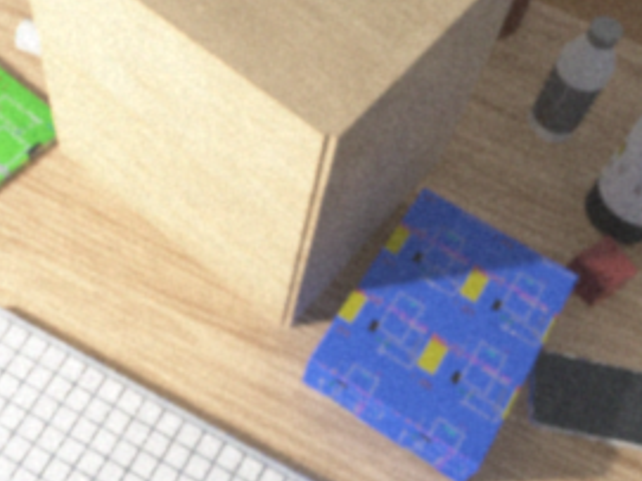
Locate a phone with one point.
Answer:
[614,406]

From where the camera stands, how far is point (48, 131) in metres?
0.892

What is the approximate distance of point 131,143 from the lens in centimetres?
77.4

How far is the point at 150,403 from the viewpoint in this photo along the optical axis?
0.773 meters

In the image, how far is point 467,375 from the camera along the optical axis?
77.8 centimetres

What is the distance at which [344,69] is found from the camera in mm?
600

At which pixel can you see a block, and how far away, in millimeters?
[600,271], 861 millimeters
